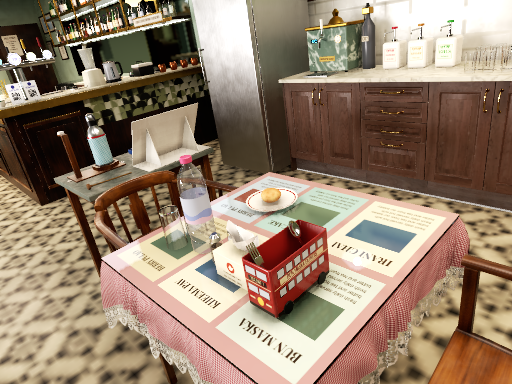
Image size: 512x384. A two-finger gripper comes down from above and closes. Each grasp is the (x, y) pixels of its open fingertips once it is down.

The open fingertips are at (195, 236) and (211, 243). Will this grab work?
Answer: No

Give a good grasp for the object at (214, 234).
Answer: [[208, 245], [224, 242]]

